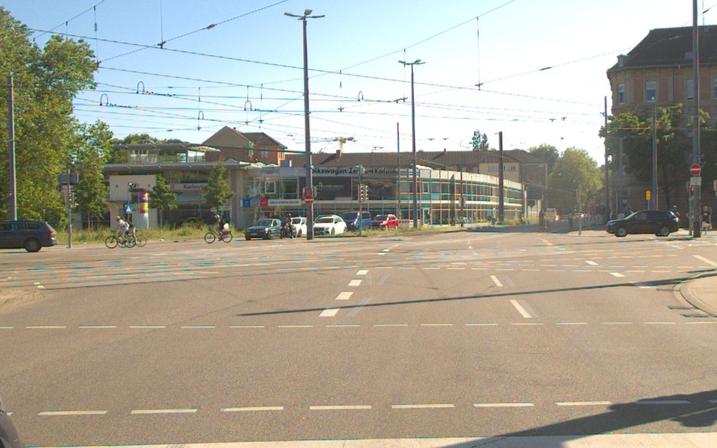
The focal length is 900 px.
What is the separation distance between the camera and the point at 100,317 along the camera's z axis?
14612 millimetres

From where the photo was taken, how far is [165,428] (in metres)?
6.78

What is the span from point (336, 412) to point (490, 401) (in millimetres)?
1368

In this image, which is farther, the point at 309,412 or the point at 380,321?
the point at 380,321

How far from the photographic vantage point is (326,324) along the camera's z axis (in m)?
13.5

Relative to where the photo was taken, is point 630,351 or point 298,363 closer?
point 298,363

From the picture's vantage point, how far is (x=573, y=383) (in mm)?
8389

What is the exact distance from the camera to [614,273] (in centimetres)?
2343

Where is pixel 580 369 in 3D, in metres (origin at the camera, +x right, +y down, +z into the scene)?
(2.31, 1.44, 9.17)

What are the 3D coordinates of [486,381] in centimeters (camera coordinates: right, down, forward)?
(123, 144, 858)

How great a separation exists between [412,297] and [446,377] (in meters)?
8.84

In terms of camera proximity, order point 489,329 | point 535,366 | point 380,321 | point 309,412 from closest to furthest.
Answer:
point 309,412, point 535,366, point 489,329, point 380,321

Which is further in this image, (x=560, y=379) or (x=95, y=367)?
(x=95, y=367)

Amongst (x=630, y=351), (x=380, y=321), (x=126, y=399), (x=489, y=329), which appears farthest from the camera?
(x=380, y=321)

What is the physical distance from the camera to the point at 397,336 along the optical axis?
39.6 feet

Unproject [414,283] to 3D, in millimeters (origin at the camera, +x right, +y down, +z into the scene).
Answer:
(1299, 1310, 20789)

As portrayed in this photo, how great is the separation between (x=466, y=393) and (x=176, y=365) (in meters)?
3.37

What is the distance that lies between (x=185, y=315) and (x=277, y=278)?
291 inches

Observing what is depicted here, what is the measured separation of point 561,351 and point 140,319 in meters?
6.84

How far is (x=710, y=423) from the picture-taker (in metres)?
6.70

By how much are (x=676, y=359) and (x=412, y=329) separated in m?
4.06

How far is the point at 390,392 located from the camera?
798cm

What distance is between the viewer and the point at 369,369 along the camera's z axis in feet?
30.5
